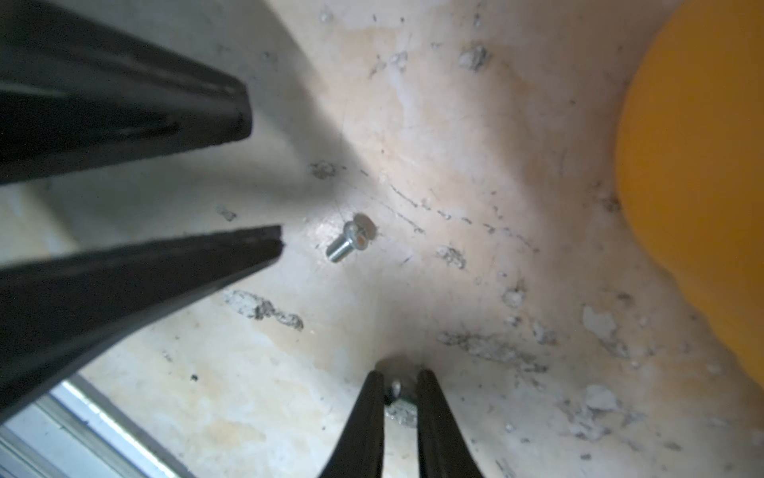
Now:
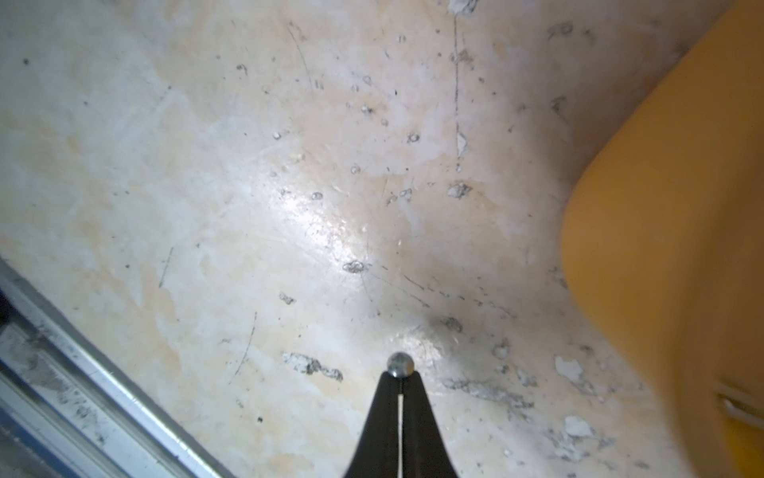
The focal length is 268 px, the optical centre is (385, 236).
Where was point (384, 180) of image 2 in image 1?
[369, 35]
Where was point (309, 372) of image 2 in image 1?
[259, 317]
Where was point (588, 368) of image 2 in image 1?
[624, 323]
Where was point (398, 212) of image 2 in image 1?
[387, 87]
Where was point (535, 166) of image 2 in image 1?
[589, 23]
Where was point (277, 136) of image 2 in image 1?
out of view
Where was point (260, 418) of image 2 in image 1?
[195, 376]
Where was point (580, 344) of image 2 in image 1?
[617, 291]
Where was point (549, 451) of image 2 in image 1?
[562, 426]
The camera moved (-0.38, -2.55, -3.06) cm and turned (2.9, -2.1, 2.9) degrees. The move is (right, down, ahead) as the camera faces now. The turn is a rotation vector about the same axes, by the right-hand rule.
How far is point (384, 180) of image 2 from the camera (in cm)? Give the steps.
Match in image 1: (369, 35)
Lens distortion: small, but non-square pixels can throw off triangulation
Depth by eye ≈ 10.4 cm
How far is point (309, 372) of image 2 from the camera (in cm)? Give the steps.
Match in image 1: (259, 317)
Lens distortion: small, but non-square pixels can throw off triangulation
Depth by eye ≈ 12.4 cm
